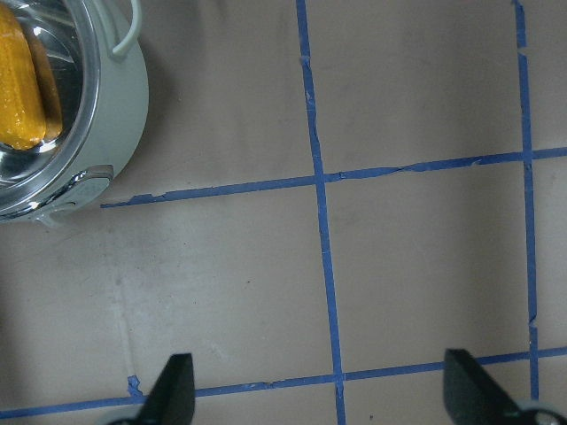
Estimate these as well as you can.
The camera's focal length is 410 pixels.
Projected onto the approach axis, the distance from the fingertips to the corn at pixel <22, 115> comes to 22.0 centimeters.
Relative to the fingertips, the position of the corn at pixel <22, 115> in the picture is higher.
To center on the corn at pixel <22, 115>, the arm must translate left.
